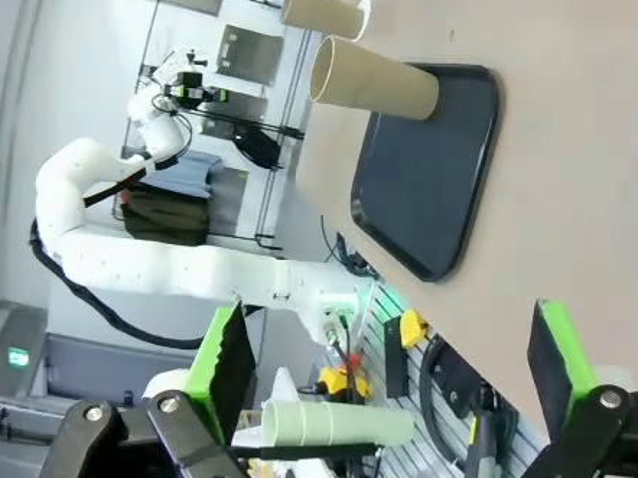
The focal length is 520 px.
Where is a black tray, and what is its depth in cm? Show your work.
Pixel: (416, 185)
Opposite edges: (398, 258), (449, 66)
Apparent size = √((449 - 398)² + (258 - 66)²) = 199 px
Actual size ≈ 26.0 cm
Depth = focal length × actual size / apparent size = 520 × 26.0 / 199 = 67.9 cm
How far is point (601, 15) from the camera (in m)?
0.441
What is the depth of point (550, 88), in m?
0.491
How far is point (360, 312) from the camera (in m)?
1.081
